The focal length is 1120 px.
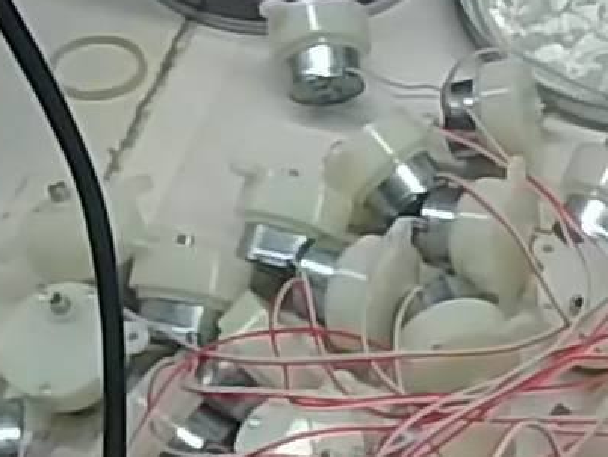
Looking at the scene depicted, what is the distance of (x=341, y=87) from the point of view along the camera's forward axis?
1.145 ft

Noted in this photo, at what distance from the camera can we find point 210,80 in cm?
37.2

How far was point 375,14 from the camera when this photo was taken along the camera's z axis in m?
0.372

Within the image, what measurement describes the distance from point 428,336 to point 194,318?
0.064 m

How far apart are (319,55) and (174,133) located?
54 mm

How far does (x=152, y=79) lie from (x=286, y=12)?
0.181 feet

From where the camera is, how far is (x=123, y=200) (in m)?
0.325

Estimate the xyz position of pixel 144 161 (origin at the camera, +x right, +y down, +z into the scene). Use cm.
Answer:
(-4.9, -2.1, 35.9)

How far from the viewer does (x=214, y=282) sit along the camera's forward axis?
31.3cm

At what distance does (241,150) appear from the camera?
35.7cm

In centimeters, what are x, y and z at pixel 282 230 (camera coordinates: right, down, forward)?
(-0.6, 0.1, 31.4)

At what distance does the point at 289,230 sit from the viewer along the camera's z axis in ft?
1.029

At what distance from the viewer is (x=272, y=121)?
1.186 feet

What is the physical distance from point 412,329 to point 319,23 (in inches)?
4.36

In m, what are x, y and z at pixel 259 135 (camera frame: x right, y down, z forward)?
(-0.014, -0.030, 0.359)

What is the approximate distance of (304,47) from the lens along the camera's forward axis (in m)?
0.347
